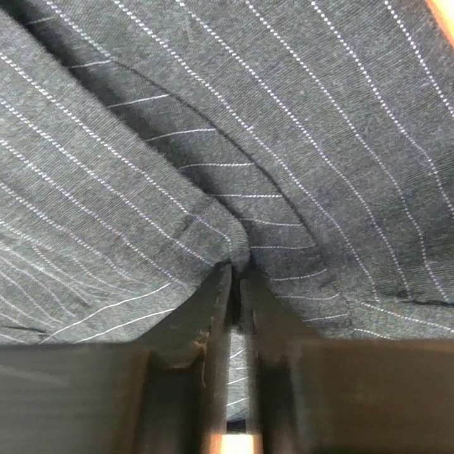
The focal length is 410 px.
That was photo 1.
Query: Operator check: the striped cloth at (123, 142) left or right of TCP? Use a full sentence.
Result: For alignment with the striped cloth at (123, 142), the direction of travel is left.
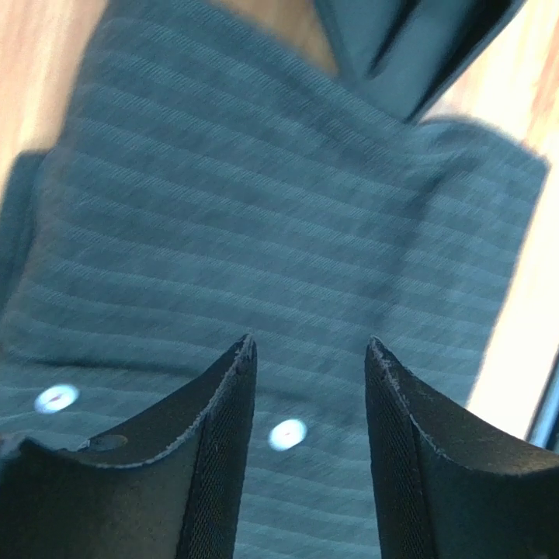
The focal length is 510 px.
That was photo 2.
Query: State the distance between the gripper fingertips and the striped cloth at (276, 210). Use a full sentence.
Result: The striped cloth at (276, 210) lies roughly 8.1 cm from the fingertips.
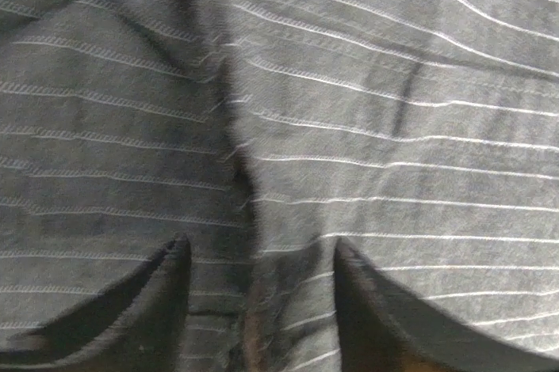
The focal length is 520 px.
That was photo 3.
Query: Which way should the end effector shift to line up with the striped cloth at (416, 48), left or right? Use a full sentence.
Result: In the photo, the striped cloth at (416, 48) is found to the right of the gripper.
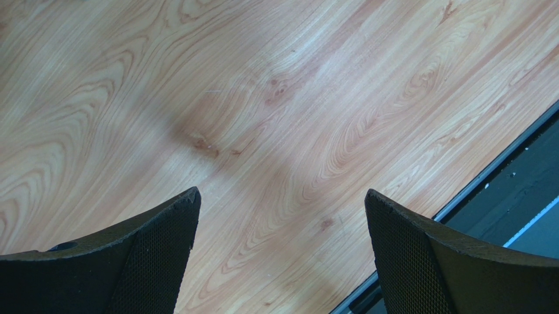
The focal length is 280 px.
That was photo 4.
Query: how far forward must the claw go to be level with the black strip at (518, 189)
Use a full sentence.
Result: The black strip at (518, 189) lies ahead of the gripper tips, along the gripper axis, by 14.5 cm.
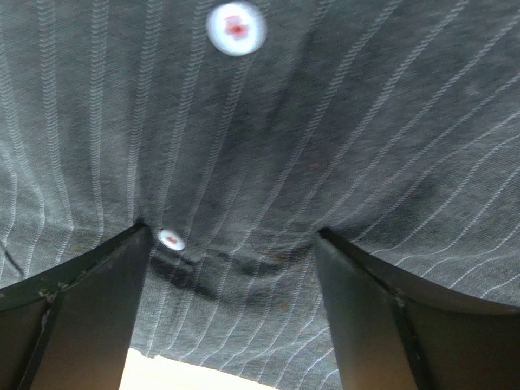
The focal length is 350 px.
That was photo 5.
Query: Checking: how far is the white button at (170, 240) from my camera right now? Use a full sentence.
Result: From the viewpoint of this photo, the white button at (170, 240) is 14.0 cm away.
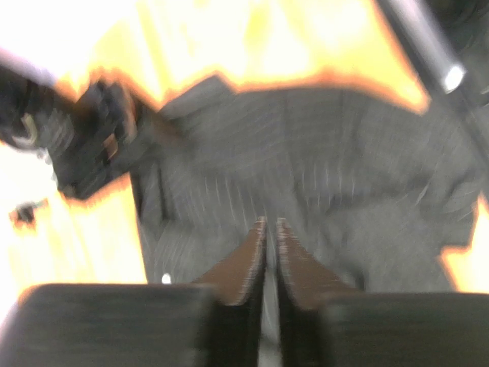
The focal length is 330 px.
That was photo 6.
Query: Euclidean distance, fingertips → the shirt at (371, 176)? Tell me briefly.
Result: Distance from the fingertips to the shirt at (371, 176): 19.2 cm.
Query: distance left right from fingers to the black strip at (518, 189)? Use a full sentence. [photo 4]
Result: With respect to the gripper tips, the lateral displacement of the black strip at (518, 189) is 33.5 cm right.
